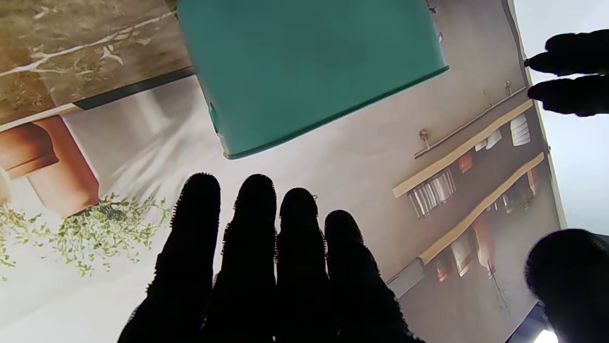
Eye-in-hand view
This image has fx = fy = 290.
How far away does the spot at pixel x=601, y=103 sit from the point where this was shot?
Roughly 21.3 centimetres from the viewpoint.

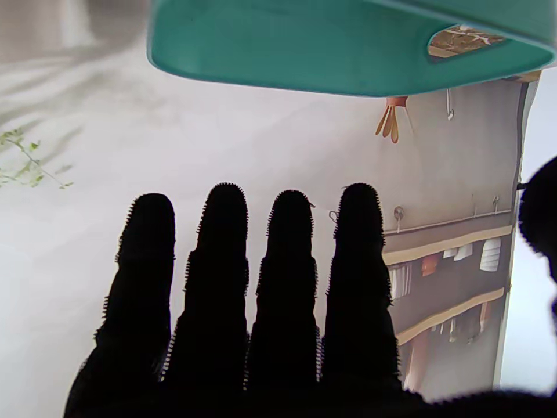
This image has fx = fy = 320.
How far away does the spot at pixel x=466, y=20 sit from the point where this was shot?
Roughly 14.7 centimetres from the viewpoint.

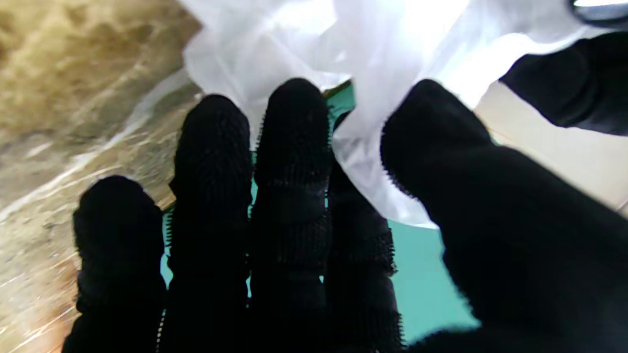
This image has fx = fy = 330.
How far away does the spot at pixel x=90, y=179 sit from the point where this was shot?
Roughly 10.6 centimetres from the viewpoint.

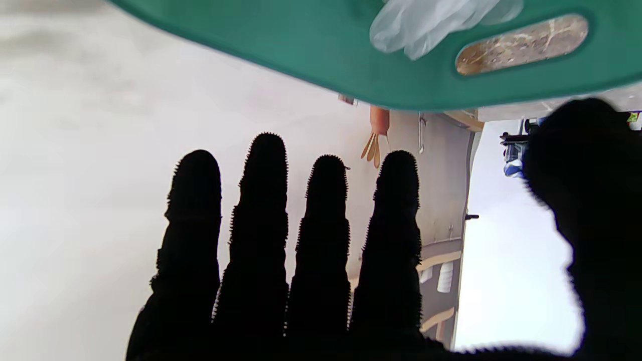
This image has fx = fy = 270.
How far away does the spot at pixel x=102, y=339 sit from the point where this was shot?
Roughly 32.7 centimetres from the viewpoint.

